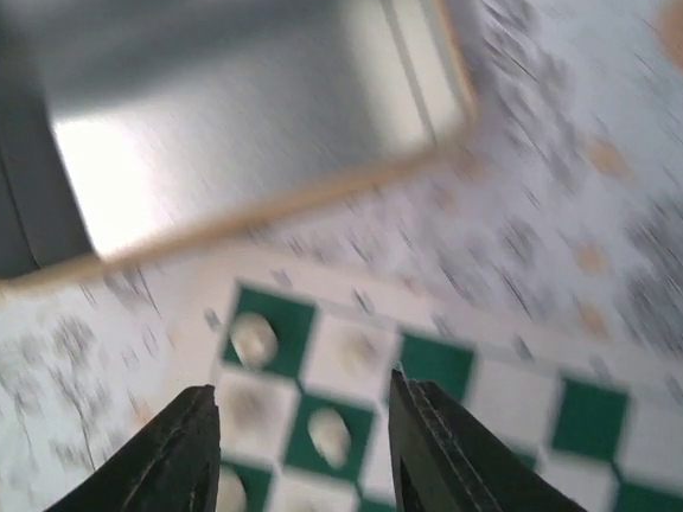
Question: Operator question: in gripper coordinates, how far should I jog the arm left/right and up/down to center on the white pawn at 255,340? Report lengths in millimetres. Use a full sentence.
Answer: The sideways and vertical offset from the gripper's axis to the white pawn at 255,340 is 25 mm to the left and 60 mm down.

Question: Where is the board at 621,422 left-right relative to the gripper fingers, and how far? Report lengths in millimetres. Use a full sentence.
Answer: The arm's lateral step to align the jaws with the board at 621,422 is 138 mm to the right.

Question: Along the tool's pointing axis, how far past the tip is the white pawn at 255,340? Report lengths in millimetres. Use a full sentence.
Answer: The approach-axis offset between the TCP and the white pawn at 255,340 is 100 mm.

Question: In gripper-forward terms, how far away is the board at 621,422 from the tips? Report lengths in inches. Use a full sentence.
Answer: Moving straight along its axis, the tool tip reaches the level of the board at 621,422 after 4.0 in.

